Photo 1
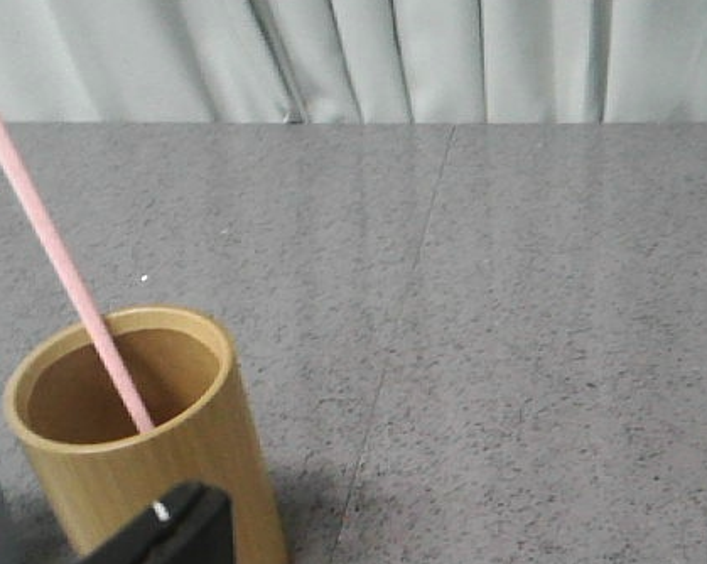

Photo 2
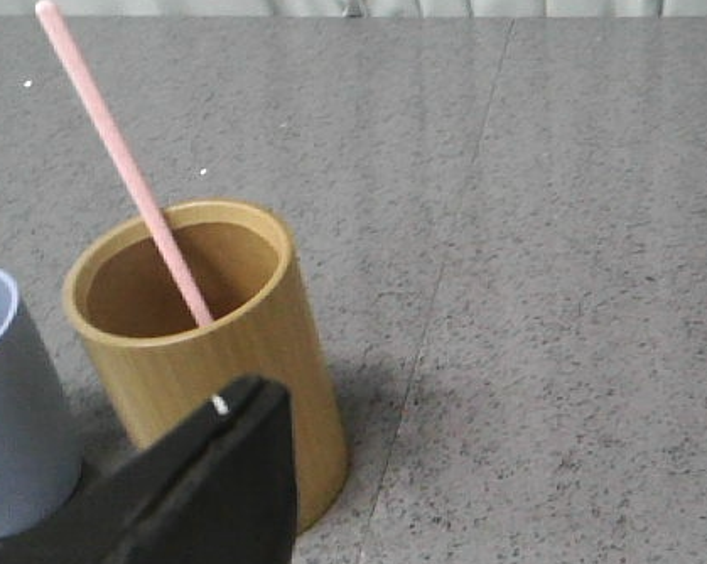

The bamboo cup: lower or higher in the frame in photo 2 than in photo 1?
Higher

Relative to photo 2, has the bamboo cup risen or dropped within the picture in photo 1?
Dropped

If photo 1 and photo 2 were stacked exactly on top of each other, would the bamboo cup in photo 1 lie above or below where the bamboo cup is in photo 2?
Below

